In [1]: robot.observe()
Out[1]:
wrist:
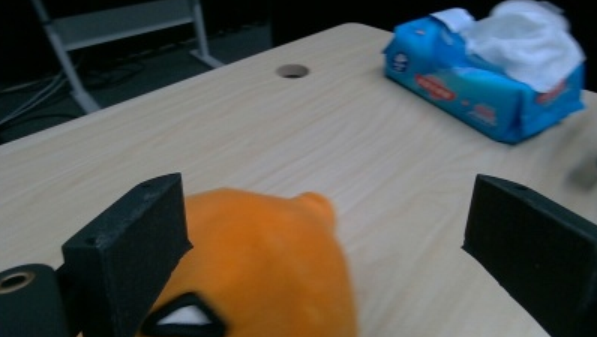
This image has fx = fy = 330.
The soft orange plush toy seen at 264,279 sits 129 millimetres from the camera.
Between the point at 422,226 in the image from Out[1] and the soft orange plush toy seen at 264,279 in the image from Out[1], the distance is 178 millimetres.
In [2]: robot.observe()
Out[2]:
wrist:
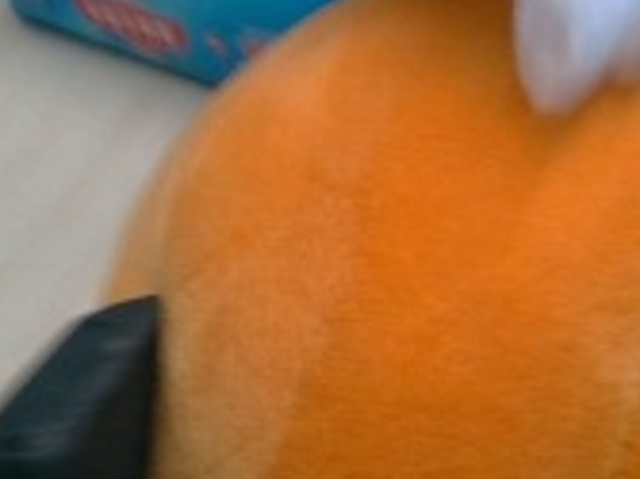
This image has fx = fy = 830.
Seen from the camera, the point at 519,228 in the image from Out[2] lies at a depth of 81 millimetres.
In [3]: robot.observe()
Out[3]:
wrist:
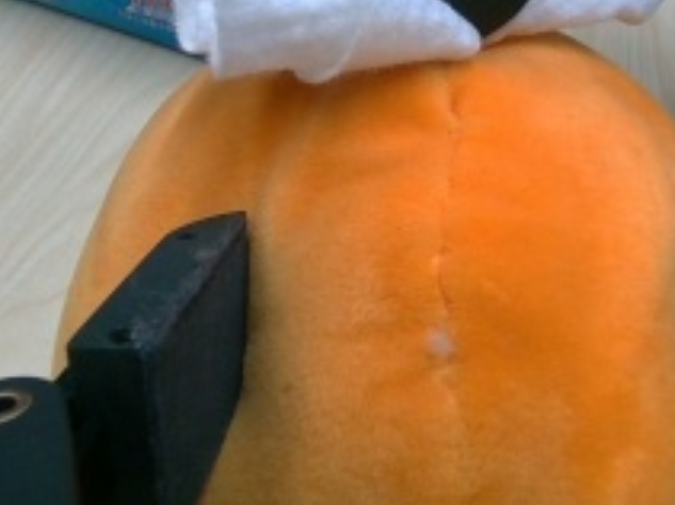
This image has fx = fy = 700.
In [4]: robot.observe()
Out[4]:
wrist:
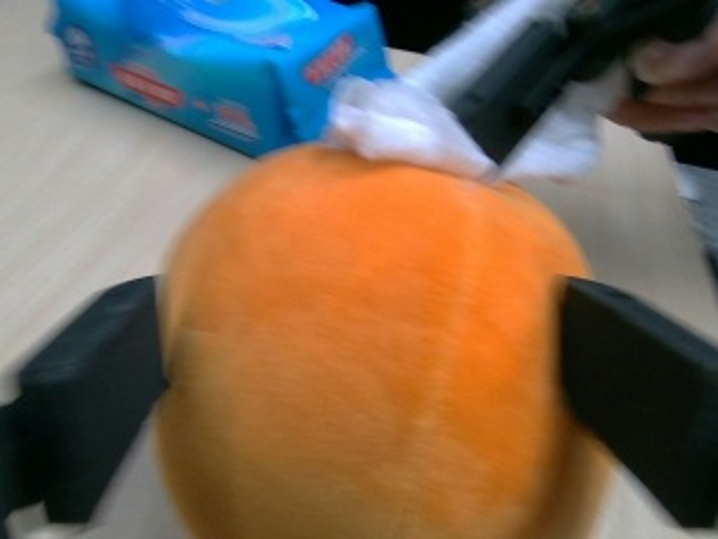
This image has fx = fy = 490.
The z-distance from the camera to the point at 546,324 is 94 millimetres.
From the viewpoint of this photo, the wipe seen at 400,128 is 113 millimetres away.
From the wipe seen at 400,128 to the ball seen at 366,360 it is 58 millimetres.
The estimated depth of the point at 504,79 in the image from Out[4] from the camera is 118 millimetres.
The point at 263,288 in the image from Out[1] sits 127 millimetres from the camera.
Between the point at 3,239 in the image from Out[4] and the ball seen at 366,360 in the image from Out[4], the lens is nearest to the ball seen at 366,360 in the image from Out[4].
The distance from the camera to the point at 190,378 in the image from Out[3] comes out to 72 millimetres.
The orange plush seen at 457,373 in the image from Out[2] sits 76 millimetres from the camera.
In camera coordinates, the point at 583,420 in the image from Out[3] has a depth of 73 millimetres.
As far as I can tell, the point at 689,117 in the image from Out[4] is 192 millimetres from the camera.
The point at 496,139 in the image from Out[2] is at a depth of 87 millimetres.
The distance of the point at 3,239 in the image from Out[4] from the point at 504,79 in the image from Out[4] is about 232 millimetres.
